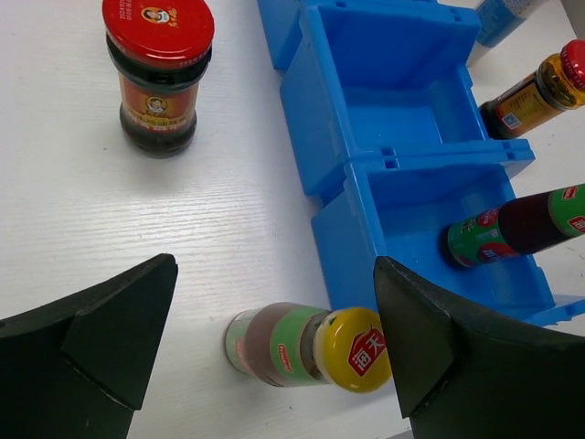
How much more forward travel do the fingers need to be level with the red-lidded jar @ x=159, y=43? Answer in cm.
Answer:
13.6 cm
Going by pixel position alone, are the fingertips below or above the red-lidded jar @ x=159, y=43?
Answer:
Below
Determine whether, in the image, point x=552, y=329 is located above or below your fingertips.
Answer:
Below
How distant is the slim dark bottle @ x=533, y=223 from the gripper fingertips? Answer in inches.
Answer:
10.5 in
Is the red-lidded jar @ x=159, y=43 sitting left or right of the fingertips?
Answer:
Left
